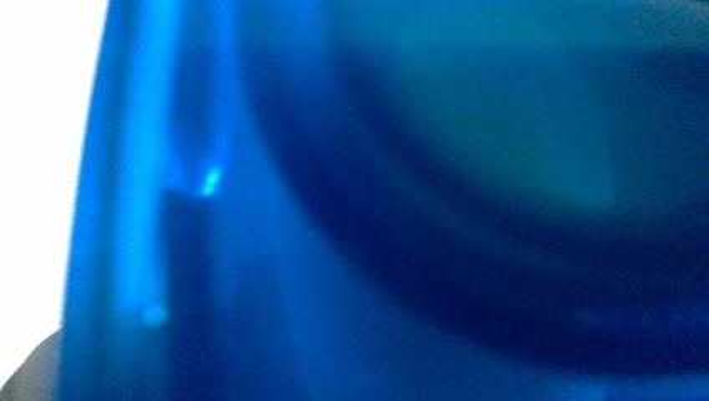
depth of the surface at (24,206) ~22.7cm.
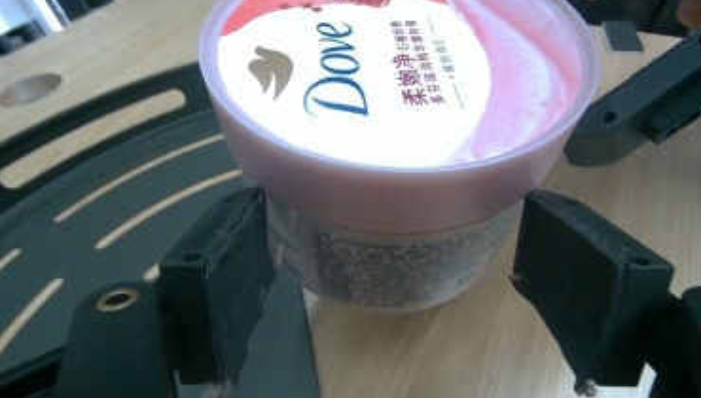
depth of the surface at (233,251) ~7.5cm.
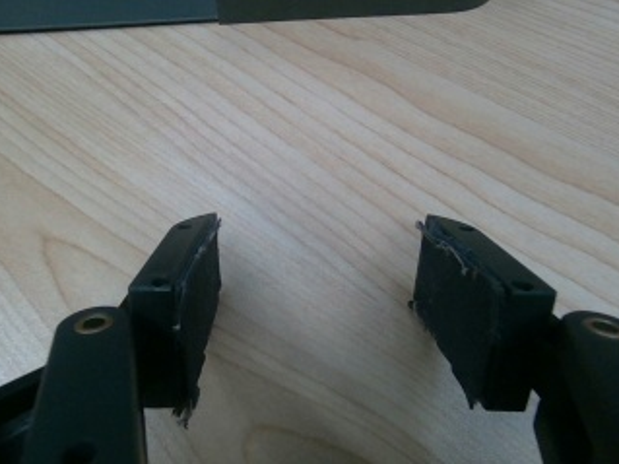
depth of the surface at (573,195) ~13.1cm.
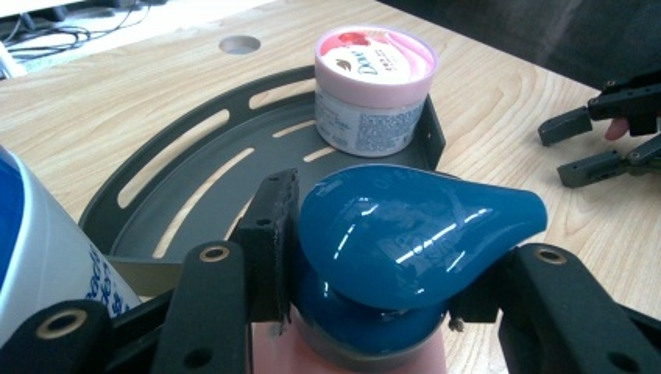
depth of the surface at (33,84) ~33.1cm.
